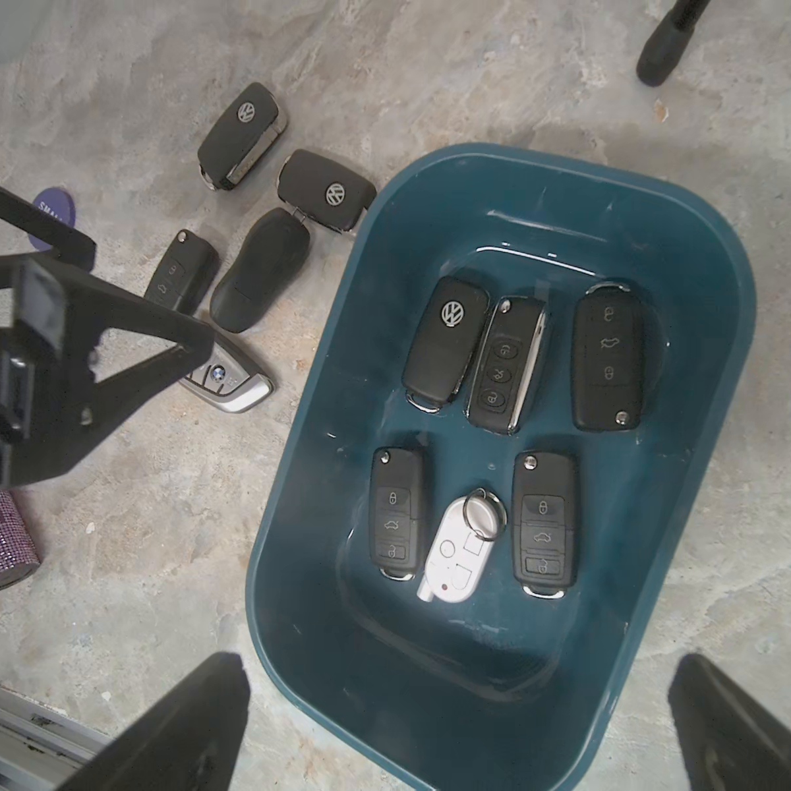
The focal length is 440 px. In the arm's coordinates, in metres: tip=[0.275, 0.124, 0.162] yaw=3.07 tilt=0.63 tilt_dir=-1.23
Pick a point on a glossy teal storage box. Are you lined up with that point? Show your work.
Glossy teal storage box: pixel (470, 693)
Where the gripper would land if lowered vertically: (529, 557)
Error right in the image ≈ -0.033 m
Error up in the image ≈ -0.070 m
Image right, in the arm's axes = (cos(yaw), sin(yaw)) = (cos(3.07), sin(3.07)) = (-0.997, 0.072)
Image up, in the arm's axes = (-sin(yaw), cos(yaw)) = (-0.072, -0.997)
Move = error right * image right + error up * image up = -0.033 * (-0.997, 0.072) + (-0.070) * (-0.072, -0.997) = (0.038, 0.067) m
New position = tip + move = (0.275, 0.124) + (0.038, 0.067) = (0.313, 0.191) m
Distance to move = sqrt(0.038^2 + 0.067^2) = 0.077 m
Lined up (within 0.02 m)? 0.077 >= 0.02, so no
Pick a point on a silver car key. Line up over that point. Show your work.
Silver car key: pixel (233, 383)
Where the gripper would land if lowered vertically: (529, 557)
Error right in the image ≈ -0.192 m
Error up in the image ≈ 0.091 m
Image right, in the arm's axes = (cos(yaw), sin(yaw)) = (cos(3.07), sin(3.07)) = (-0.997, 0.072)
Image up, in the arm's axes = (-sin(yaw), cos(yaw)) = (-0.072, -0.997)
Move = error right * image right + error up * image up = -0.192 * (-0.997, 0.072) + 0.091 * (-0.072, -0.997) = (0.185, -0.105) m
New position = tip + move = (0.275, 0.124) + (0.185, -0.105) = (0.460, 0.019) m
Distance to move = sqrt(0.185^2 + (-0.105)^2) = 0.213 m
Lined up already (within 0.02 m)? 0.213 >= 0.02, so no
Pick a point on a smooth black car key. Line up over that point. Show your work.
Smooth black car key: pixel (395, 498)
Where the gripper would land if lowered vertically: (529, 557)
Error right in the image ≈ -0.072 m
Error up in the image ≈ 0.025 m
Image right, in the arm's axes = (cos(yaw), sin(yaw)) = (cos(3.07), sin(3.07)) = (-0.997, 0.072)
Image up, in the arm's axes = (-sin(yaw), cos(yaw)) = (-0.072, -0.997)
Move = error right * image right + error up * image up = -0.072 * (-0.997, 0.072) + 0.025 * (-0.072, -0.997) = (0.070, -0.030) m
New position = tip + move = (0.275, 0.124) + (0.070, -0.030) = (0.345, 0.094) m
Distance to move = sqrt(0.070^2 + (-0.030)^2) = 0.076 m
Lined up already (within 0.02 m)? 0.076 >= 0.02, so no
